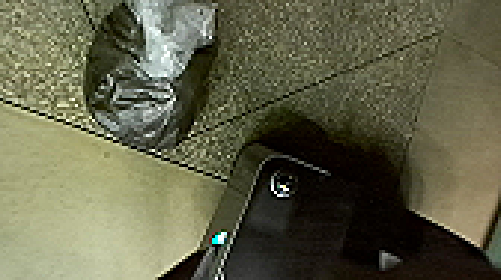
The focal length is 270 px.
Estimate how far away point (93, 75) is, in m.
0.590
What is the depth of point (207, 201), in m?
0.787
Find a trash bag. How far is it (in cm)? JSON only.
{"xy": [153, 52], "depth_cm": 54.7}
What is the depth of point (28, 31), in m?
0.687
